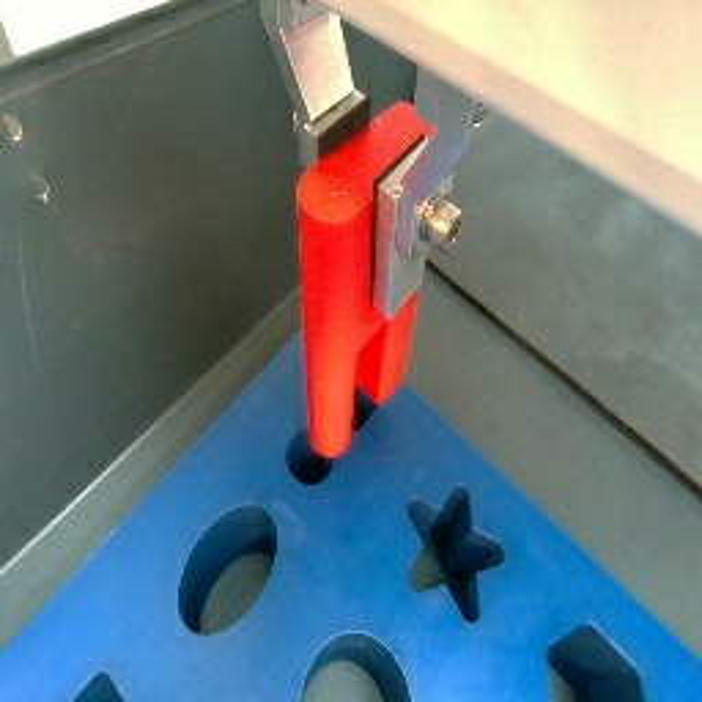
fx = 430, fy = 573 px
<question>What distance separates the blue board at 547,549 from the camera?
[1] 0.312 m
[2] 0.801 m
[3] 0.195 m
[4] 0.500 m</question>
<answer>3</answer>
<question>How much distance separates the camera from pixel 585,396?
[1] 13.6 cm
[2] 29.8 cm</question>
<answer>2</answer>
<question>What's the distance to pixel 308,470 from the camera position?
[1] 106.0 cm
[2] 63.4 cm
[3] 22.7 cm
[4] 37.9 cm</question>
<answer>3</answer>
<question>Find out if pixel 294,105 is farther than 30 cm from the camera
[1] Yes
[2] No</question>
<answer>2</answer>
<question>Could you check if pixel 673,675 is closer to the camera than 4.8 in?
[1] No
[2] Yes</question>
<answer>1</answer>
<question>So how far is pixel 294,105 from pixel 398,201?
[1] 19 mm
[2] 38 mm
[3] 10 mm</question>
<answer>2</answer>
